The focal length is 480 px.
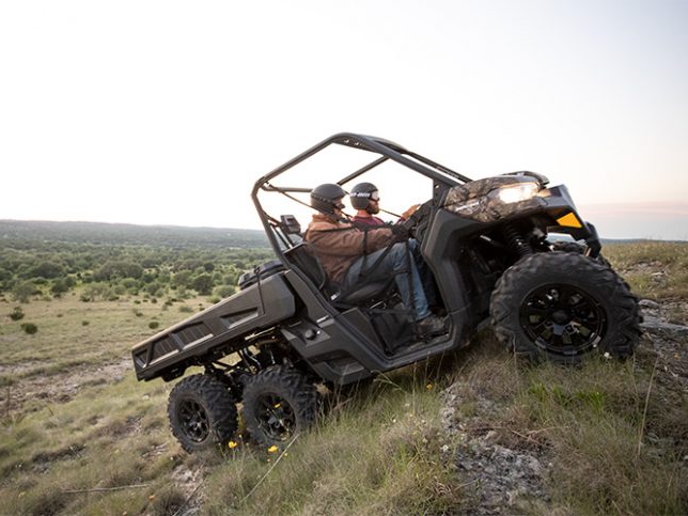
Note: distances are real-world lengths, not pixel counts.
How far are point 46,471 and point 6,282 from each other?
140 feet

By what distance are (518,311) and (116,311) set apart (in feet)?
96.0

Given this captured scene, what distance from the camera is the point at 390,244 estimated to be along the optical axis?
4.27m

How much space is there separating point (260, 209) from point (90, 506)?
3549 mm

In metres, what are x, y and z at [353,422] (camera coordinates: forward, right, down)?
(4.00, 0.08, 1.37)

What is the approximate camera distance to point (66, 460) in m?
7.96

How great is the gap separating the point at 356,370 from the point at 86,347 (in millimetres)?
19302

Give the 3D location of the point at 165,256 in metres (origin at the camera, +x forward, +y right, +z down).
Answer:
(76.62, -28.55, -0.17)

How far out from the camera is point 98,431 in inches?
357

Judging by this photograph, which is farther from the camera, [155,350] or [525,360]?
[155,350]

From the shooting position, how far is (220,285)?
40.5m

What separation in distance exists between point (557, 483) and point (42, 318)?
30.0 m

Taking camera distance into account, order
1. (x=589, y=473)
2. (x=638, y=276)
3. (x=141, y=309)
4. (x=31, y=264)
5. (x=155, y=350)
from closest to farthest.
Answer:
(x=589, y=473), (x=155, y=350), (x=638, y=276), (x=141, y=309), (x=31, y=264)

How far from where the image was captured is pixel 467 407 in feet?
11.2

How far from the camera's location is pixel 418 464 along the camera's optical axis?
2.69m

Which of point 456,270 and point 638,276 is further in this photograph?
point 638,276

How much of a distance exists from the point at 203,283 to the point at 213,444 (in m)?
36.5

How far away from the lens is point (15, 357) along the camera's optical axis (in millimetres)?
18524

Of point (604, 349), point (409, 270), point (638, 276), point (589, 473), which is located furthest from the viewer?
point (638, 276)

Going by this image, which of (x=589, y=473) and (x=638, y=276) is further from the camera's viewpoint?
(x=638, y=276)

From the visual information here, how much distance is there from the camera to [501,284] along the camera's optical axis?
3639 mm

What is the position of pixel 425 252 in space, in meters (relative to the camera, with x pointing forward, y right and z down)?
(3.94, 0.67, -0.04)

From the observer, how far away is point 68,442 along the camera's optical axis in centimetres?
879
